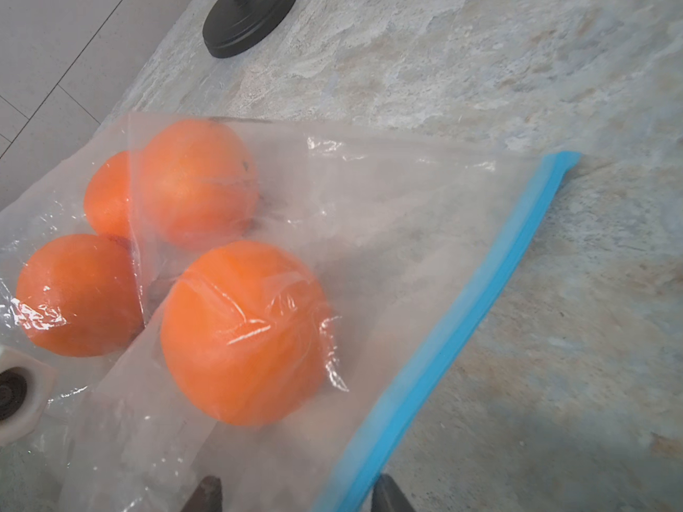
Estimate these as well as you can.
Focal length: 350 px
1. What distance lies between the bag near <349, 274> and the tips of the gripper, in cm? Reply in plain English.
Straight-line range from the fingertips to the bag near <349, 274>: 12.8 cm.
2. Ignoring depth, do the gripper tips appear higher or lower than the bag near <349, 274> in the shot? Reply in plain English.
In the shot, the gripper tips appear lower than the bag near <349, 274>.
